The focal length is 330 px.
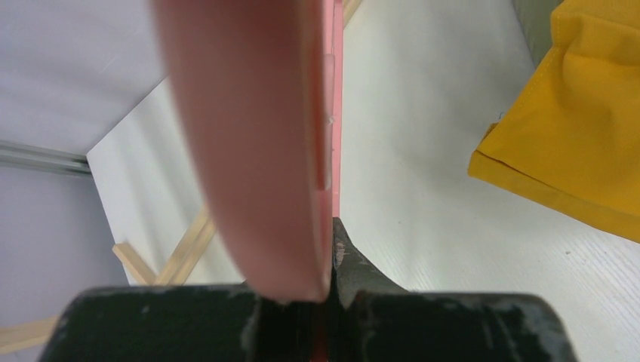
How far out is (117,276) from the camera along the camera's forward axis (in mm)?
565

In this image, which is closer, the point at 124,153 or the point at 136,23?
the point at 136,23

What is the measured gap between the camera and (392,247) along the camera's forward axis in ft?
1.29

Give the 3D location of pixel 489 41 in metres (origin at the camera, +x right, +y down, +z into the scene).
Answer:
(0.192, -0.165, 0.379)

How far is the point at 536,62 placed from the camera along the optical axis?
353mm

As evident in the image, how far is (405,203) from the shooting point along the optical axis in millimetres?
393

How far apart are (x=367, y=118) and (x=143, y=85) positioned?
1.348 ft

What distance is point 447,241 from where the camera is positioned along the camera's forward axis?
37.0cm

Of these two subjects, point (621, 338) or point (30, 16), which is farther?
point (30, 16)

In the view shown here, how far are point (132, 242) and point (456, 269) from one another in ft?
1.67

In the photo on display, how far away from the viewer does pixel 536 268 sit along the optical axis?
1.103 ft

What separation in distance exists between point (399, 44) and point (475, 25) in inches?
3.54

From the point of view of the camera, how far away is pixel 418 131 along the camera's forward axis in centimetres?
39.8

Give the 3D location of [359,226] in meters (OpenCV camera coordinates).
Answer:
(0.043, 0.056, 0.410)

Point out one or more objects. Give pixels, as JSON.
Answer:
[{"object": "pink hanger", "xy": [256, 136]}]

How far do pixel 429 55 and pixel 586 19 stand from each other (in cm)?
22.3

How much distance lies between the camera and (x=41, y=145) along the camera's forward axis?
1.856 feet

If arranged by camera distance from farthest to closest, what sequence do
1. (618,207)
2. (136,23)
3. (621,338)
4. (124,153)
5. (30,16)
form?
(124,153), (136,23), (30,16), (621,338), (618,207)
